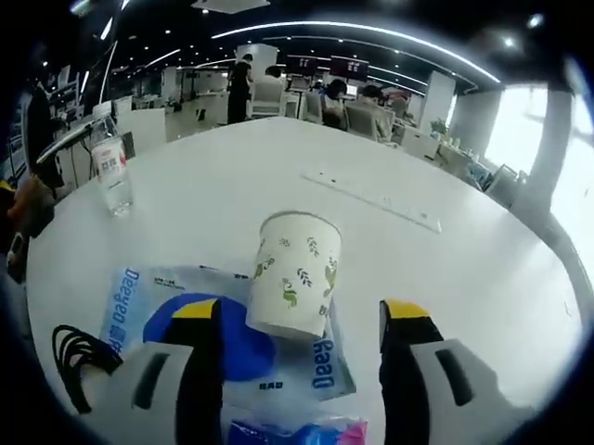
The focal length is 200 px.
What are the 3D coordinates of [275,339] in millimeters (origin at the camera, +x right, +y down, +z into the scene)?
(-19, 94, 130)

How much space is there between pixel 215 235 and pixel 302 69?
3.567 meters

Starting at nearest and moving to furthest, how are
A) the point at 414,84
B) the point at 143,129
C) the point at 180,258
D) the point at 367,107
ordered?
the point at 180,258
the point at 143,129
the point at 367,107
the point at 414,84

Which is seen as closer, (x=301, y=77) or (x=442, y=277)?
(x=442, y=277)

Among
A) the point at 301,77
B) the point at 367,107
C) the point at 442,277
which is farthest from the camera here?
the point at 301,77

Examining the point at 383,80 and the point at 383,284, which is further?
the point at 383,80

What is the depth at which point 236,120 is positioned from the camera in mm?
3073

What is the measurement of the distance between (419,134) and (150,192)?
3047mm

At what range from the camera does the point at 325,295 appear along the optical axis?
12.0 cm

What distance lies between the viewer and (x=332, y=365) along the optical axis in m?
0.108

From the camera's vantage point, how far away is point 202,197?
28.2 cm

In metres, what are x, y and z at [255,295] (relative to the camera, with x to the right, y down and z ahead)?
(-0.028, 0.048, 0.113)

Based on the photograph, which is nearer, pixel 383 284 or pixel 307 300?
pixel 307 300

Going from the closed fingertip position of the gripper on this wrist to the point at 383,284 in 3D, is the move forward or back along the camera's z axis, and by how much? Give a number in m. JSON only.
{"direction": "forward", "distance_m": 0.072}

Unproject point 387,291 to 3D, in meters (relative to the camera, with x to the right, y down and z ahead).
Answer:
(0.097, 0.081, 0.191)

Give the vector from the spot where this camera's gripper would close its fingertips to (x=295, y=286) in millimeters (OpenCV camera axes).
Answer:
(-14, -15, -17)

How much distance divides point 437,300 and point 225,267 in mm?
251

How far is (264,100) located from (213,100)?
2.259m

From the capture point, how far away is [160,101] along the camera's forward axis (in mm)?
3673

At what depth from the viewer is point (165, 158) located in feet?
1.293

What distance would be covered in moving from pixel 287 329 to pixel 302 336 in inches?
0.72

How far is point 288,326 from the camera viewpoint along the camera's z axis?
0.319 ft

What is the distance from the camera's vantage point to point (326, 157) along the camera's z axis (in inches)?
19.66

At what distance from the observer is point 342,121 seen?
6.540ft

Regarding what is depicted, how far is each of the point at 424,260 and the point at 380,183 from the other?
23.4 cm

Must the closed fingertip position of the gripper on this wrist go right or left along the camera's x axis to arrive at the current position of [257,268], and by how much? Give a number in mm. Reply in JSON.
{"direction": "left", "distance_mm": 40}

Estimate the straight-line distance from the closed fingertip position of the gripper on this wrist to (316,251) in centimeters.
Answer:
3.3
